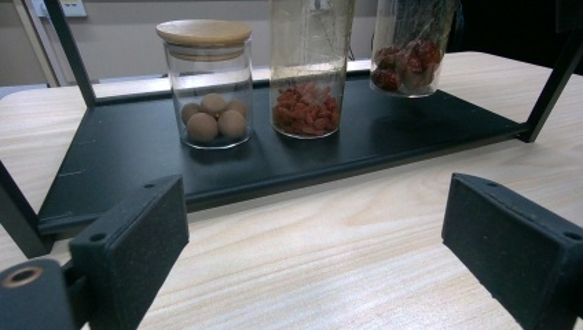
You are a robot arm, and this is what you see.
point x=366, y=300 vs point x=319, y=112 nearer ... point x=366, y=300
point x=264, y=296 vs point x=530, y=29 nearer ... point x=264, y=296
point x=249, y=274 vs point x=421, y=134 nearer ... point x=249, y=274
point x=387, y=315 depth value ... 14 centimetres
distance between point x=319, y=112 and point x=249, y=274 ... 15 centimetres
